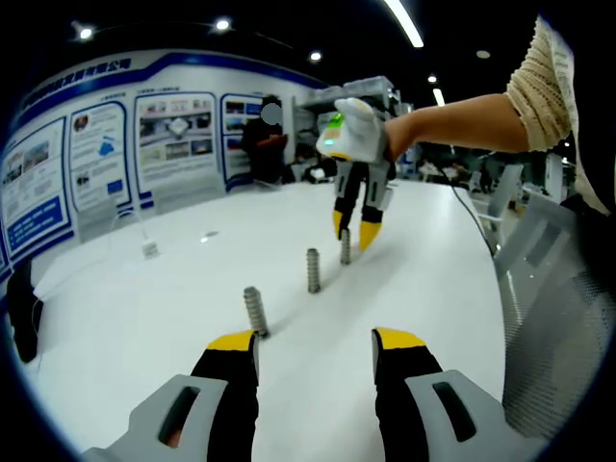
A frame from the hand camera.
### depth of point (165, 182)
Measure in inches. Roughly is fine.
It's about 63 inches away.

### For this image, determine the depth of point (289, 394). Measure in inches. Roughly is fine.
It's 5 inches away.

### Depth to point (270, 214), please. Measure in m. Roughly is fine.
I'd estimate 0.63 meters.

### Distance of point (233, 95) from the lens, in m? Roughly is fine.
Estimated at 1.88 meters.

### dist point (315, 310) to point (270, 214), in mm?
approx 461 millimeters

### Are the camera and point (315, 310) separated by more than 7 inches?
Yep.

